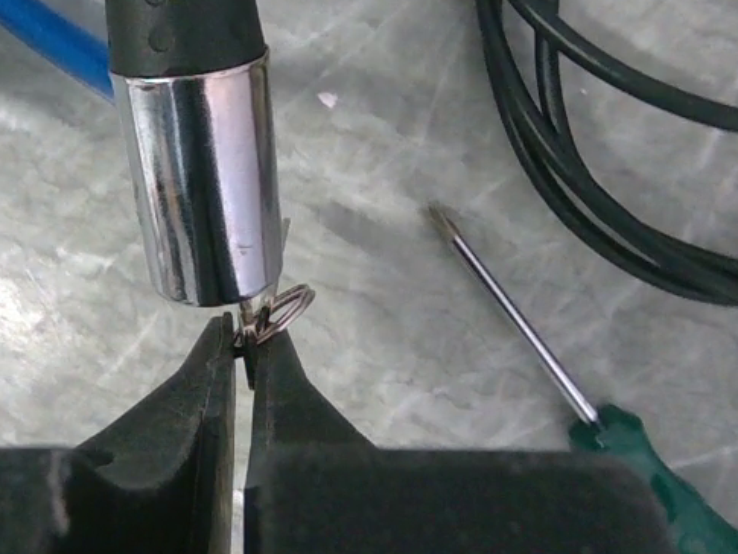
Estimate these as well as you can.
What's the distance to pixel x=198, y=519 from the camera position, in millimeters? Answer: 59 millimeters
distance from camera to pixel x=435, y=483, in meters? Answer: 0.034 meters
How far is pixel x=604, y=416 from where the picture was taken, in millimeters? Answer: 192 millimeters
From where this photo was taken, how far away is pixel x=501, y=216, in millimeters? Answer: 192 millimeters
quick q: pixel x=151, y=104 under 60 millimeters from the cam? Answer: no
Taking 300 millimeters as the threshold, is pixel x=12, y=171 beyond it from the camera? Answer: no
